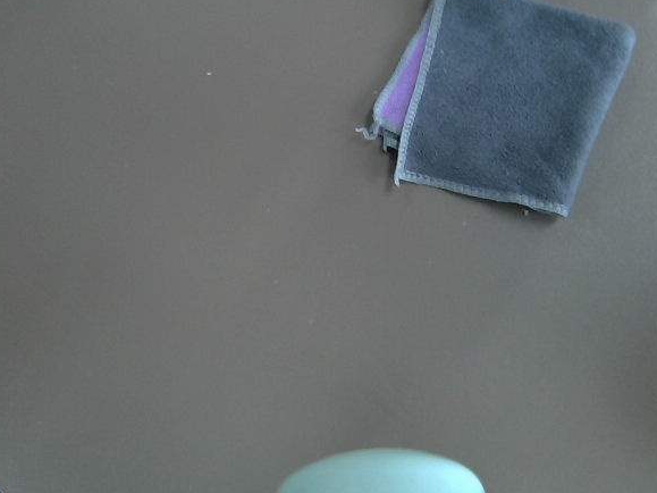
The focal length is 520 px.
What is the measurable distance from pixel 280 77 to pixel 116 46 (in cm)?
12.2

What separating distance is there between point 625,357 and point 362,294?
155 millimetres

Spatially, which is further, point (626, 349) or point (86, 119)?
point (86, 119)

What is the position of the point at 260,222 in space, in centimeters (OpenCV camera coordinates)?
(-4.4, -1.6, 33.8)

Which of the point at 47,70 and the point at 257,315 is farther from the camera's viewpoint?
the point at 47,70

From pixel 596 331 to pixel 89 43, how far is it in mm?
383

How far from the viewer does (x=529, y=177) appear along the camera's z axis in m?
0.31

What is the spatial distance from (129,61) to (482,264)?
10.78 inches

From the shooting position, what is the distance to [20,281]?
357 millimetres

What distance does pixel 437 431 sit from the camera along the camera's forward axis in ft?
1.01

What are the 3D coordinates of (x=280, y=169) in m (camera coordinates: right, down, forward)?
(-0.031, -0.050, 0.340)

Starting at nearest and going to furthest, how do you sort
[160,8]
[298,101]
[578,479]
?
[578,479] → [298,101] → [160,8]

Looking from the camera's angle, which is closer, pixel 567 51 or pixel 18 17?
pixel 567 51

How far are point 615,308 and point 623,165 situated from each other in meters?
0.09

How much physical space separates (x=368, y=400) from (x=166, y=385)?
128mm

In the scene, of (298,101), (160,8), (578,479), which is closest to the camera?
(578,479)

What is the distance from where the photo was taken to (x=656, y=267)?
301 millimetres

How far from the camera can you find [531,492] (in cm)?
29.8

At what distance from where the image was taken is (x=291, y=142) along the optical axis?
34.1 cm

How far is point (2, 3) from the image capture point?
38.5 centimetres

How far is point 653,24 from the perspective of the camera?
31.4 centimetres

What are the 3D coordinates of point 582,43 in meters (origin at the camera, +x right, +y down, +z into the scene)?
(0.152, -0.121, 0.309)

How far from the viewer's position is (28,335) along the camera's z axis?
1.156ft
